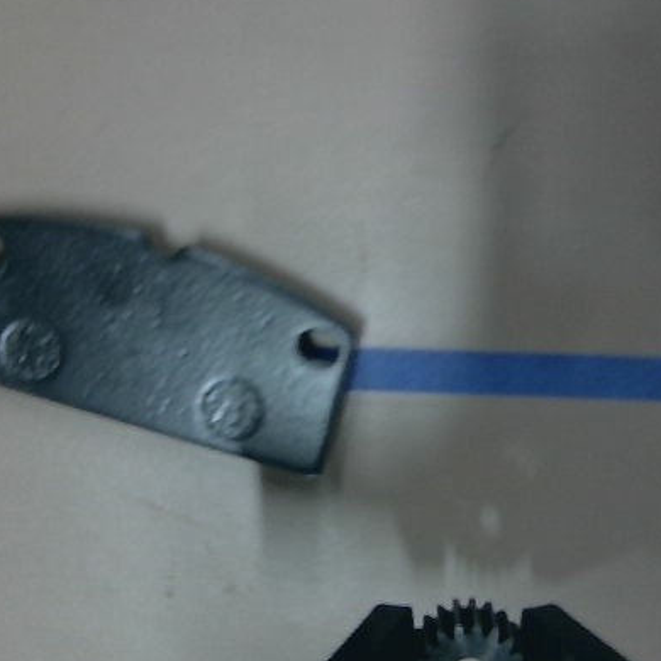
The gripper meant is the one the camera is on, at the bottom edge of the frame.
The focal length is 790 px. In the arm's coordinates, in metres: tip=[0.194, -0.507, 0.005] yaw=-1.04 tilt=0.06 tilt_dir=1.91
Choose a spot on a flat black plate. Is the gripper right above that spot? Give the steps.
Flat black plate: pixel (146, 346)
Where the gripper would land: (462, 592)
Offset right in the image ≈ -0.066 m
Offset up in the image ≈ 0.060 m
Image right, in the arm's axes = (cos(yaw), sin(yaw)) = (cos(-1.04), sin(-1.04)) = (0.506, -0.862)
Image up, in the arm's axes = (-sin(yaw), cos(yaw)) = (0.862, 0.506)
Move = offset right · image right + offset up · image up = -0.066 · (0.506, -0.862) + 0.060 · (0.862, 0.506) = (0.018, 0.087) m
Target = tip + move = (0.194, -0.507) + (0.018, 0.087) = (0.212, -0.420) m
Distance to move = √(0.018² + 0.087²) = 0.089 m
Lined up (within 0.02 m)? 0.089 ≥ 0.02, so no
